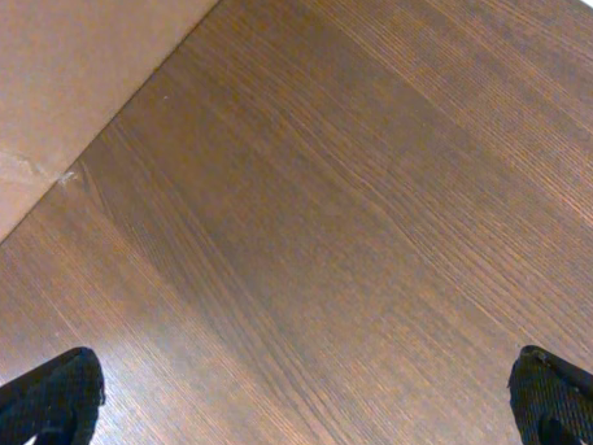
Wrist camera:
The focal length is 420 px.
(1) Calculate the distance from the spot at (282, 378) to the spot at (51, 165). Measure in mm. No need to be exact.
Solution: ~294 millimeters
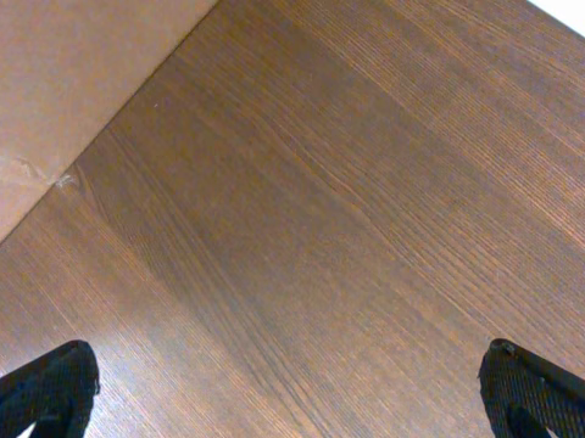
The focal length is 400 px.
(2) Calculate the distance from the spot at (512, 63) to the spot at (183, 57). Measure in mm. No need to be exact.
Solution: ~320 millimeters
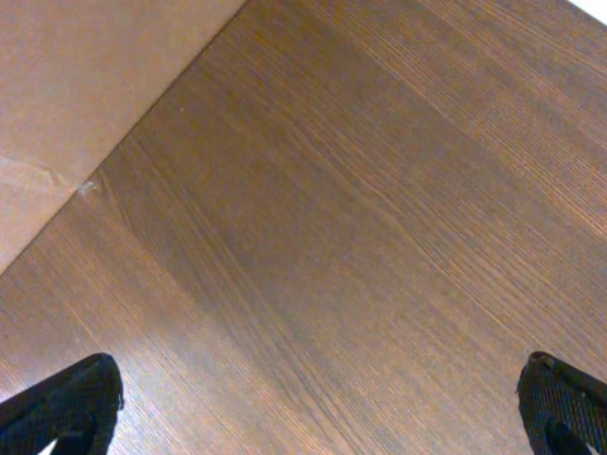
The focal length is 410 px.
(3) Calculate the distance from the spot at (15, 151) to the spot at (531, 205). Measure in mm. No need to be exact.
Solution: ~431 millimeters
